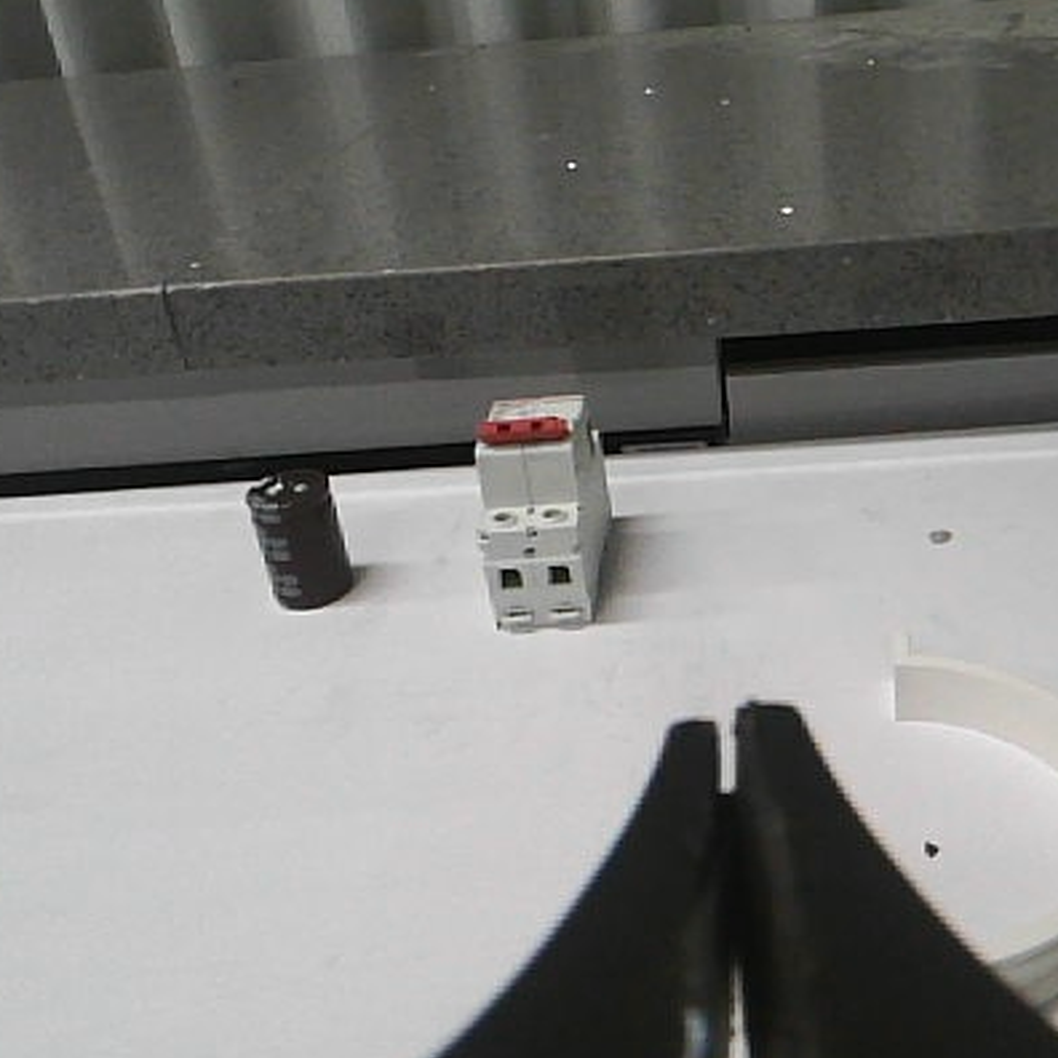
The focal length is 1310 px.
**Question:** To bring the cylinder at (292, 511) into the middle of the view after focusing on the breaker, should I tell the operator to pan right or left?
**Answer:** Left

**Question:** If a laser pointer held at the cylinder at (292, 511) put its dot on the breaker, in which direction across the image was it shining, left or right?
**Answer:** Right

